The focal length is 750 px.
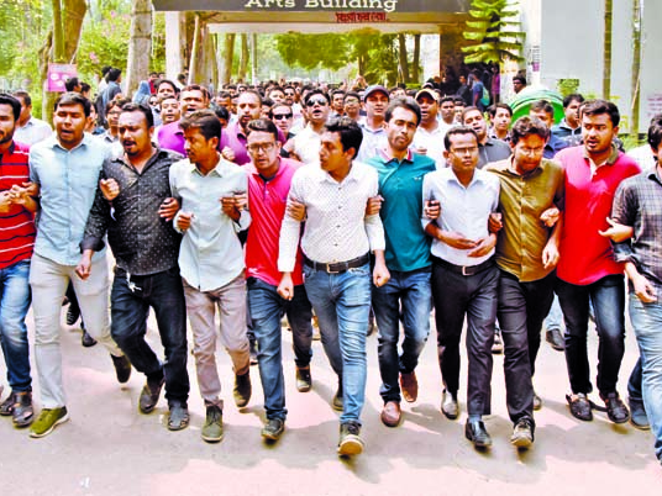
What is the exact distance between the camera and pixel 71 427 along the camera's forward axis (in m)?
4.74

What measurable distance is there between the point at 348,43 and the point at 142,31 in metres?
28.5

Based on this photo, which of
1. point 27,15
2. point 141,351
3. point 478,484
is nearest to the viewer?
point 478,484

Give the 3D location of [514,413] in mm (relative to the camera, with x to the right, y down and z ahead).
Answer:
(1080, 980, 4502)

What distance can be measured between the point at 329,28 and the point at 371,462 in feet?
65.6

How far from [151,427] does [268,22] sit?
1885 centimetres

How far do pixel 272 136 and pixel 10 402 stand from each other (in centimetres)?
248

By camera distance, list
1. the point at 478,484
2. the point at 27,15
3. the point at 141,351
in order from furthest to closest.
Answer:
the point at 27,15 > the point at 141,351 > the point at 478,484

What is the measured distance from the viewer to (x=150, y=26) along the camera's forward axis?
15242mm

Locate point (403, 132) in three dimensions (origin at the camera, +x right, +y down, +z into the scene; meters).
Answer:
(0.44, -0.71, 4.64)

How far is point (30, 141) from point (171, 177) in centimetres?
282

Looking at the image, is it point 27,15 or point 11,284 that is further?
point 27,15

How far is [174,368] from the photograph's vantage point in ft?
15.5

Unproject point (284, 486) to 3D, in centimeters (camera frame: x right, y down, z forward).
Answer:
(-25, 129, 405)

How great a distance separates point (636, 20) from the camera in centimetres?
1481

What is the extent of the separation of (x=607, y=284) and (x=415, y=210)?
48.7 inches

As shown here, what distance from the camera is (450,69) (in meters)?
22.0

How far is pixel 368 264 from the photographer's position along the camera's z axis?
4542 millimetres

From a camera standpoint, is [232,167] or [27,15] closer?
[232,167]

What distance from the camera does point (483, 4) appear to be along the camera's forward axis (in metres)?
16.3

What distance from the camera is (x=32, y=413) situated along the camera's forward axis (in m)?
4.78

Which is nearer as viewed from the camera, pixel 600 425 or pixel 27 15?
pixel 600 425

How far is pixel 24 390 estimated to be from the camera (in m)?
4.83
